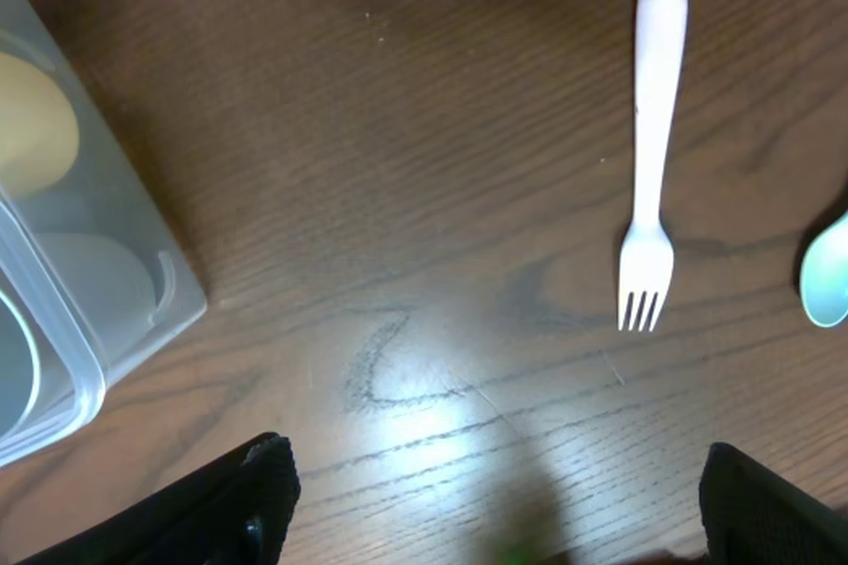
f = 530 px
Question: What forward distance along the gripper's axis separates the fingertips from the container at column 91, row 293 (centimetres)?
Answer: Roughly 9.5 centimetres.

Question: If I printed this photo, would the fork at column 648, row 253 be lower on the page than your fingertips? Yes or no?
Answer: No.

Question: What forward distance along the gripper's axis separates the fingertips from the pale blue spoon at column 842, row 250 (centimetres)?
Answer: Roughly 16.3 centimetres.

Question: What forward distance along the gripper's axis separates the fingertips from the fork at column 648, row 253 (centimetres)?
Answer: Roughly 16.1 centimetres.

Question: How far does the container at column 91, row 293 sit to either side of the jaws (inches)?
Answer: Left: 5.6 inches.

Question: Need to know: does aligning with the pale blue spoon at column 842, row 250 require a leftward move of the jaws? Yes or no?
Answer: No.

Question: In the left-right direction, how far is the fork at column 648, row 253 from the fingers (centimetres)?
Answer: Right: 7.3 centimetres.

